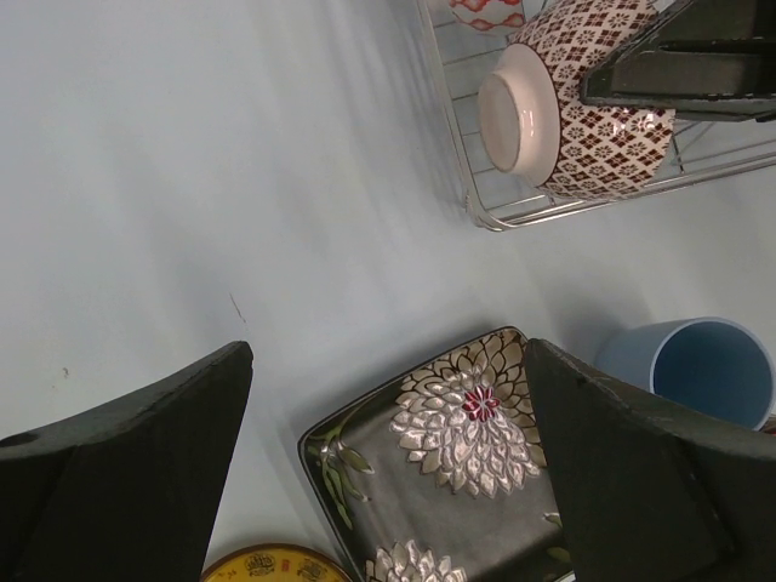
> If the gripper moved right, as seen from its wrist camera, would that carry it toward the light-blue cup?
Yes.
> Relative to the light-blue cup, is steering to the left a move toward or away from it?
Away from.
